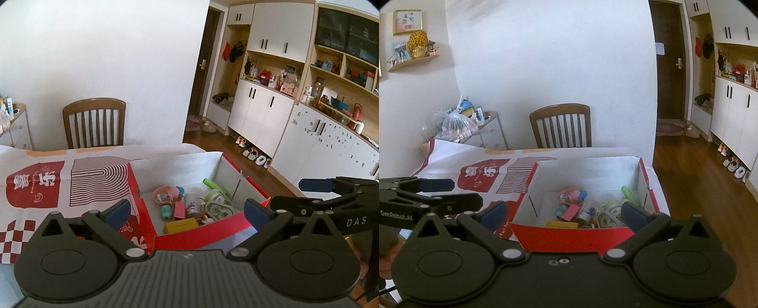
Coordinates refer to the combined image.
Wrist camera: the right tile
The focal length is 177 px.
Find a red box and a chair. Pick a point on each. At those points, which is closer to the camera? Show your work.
Red box: at (568, 237), depth ≈ 27.9 cm
Chair: at (561, 126), depth ≈ 135.0 cm
Depths: 27.9 < 135.0
Closer: red box
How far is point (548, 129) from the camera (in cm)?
135.9
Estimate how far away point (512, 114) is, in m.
1.37
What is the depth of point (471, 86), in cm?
127.2
